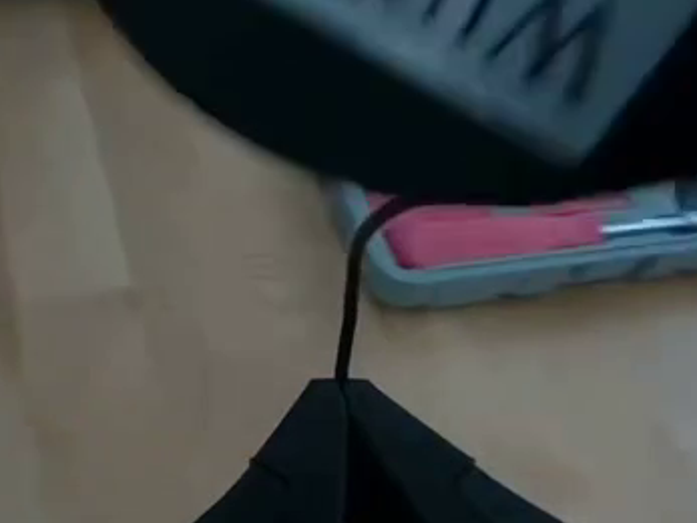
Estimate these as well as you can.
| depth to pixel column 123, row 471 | 0.194 m. |
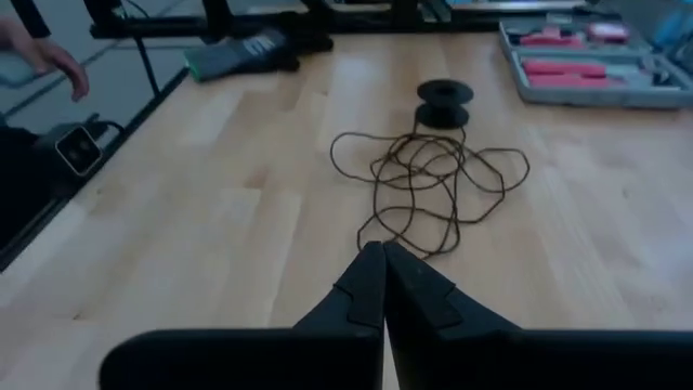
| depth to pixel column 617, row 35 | 0.549 m. |
